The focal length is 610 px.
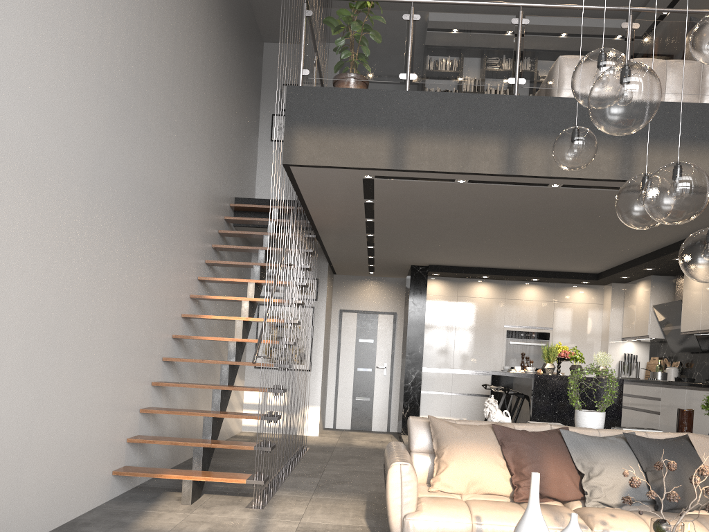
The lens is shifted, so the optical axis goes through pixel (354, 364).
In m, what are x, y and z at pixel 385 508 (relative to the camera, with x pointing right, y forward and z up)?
(0.25, 4.89, -1.16)

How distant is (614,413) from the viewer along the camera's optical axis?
6111mm

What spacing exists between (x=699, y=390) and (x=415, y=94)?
14.2 feet

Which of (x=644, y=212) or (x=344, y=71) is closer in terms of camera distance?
(x=644, y=212)

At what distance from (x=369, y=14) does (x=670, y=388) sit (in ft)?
16.9

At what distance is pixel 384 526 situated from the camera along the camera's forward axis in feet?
14.3

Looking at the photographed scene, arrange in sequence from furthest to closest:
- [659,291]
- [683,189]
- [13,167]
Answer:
[659,291], [13,167], [683,189]

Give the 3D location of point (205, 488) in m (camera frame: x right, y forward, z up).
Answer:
(-1.29, 5.27, -1.07)

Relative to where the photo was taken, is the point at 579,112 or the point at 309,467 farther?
the point at 309,467

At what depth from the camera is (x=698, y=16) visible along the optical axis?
7.62 metres

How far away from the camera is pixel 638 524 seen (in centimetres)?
334

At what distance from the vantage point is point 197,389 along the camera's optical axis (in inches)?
269

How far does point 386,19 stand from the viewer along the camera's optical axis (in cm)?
468

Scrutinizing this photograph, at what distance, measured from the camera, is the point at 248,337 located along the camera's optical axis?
9281 millimetres

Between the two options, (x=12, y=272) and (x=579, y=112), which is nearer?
(x=12, y=272)

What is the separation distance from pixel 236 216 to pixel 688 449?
6089 mm

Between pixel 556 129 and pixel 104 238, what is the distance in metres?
3.42

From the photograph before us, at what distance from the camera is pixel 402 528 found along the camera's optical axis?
11.1ft

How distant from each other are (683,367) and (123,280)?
6.90 m

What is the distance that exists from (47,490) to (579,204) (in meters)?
4.66

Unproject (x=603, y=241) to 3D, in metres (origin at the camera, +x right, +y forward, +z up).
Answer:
(2.73, 6.65, 1.35)

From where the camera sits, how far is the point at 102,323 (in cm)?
437

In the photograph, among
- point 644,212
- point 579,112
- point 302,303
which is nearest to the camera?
point 644,212
